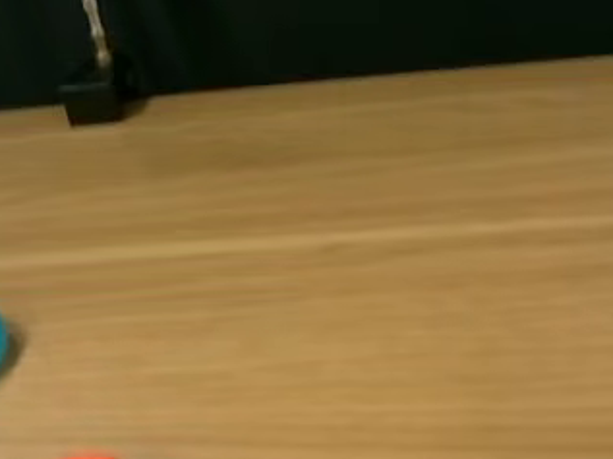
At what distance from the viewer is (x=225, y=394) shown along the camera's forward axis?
0.333 metres

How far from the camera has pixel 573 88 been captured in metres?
0.559

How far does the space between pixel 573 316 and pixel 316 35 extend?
453 millimetres

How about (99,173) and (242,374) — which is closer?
(242,374)

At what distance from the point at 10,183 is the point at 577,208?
380mm

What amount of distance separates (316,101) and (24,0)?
329 mm

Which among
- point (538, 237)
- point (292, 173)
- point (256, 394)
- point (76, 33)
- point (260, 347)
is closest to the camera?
point (256, 394)

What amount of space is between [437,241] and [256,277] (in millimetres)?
100

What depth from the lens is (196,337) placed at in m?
0.368

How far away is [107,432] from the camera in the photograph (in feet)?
1.057

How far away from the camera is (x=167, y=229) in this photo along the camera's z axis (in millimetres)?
453

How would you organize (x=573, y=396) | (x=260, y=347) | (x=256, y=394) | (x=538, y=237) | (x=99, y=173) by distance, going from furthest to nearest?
(x=99, y=173), (x=538, y=237), (x=260, y=347), (x=256, y=394), (x=573, y=396)

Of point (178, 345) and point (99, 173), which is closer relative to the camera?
point (178, 345)

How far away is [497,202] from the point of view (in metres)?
0.437

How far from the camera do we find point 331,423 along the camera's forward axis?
1.026 ft

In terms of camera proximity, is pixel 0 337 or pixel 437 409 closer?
pixel 437 409

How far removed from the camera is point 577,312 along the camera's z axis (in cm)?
35.2

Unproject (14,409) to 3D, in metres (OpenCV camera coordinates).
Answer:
(-0.132, 0.081, 0.340)

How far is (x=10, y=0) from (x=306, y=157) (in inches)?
15.31

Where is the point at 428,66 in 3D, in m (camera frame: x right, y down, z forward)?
(0.119, -0.159, 0.728)

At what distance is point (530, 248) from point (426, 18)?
0.371 metres

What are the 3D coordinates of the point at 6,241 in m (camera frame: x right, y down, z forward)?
(-0.187, 0.007, 0.464)

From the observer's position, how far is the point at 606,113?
1.700 feet
